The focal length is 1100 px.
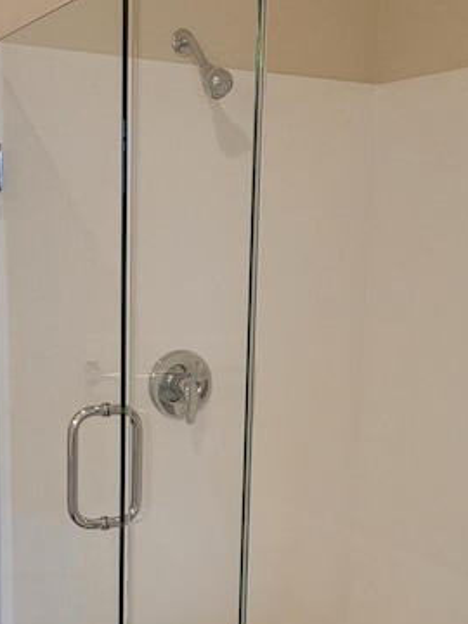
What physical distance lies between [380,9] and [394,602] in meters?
1.15

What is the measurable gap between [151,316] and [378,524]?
2.57 feet

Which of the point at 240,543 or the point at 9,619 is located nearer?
the point at 240,543

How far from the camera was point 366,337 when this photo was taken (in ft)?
7.51

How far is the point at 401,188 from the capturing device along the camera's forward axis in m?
2.28

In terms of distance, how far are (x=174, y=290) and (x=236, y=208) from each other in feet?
0.71

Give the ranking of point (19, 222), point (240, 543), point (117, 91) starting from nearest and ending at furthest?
1. point (240, 543)
2. point (117, 91)
3. point (19, 222)

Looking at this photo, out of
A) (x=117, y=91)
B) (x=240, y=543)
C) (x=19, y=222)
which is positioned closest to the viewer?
(x=240, y=543)

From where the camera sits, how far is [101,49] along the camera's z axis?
1.93m

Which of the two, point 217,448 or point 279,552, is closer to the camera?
point 217,448

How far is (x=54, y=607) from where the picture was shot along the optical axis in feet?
6.99

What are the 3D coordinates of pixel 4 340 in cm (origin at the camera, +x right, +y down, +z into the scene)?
(-48, 6, 232)

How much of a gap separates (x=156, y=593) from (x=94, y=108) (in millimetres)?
840

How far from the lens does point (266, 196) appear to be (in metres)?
1.80

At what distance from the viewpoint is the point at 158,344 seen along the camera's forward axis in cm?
178

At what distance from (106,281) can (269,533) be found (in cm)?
52

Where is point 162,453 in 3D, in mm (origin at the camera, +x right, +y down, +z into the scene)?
(-120, 235, 1814)

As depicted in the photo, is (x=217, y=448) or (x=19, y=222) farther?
(x=19, y=222)

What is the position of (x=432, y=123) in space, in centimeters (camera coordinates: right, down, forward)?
(39, -36, 223)

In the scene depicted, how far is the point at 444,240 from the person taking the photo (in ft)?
7.08

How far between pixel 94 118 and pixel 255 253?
1.67 feet

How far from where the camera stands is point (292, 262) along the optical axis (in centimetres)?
208

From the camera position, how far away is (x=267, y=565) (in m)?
1.87
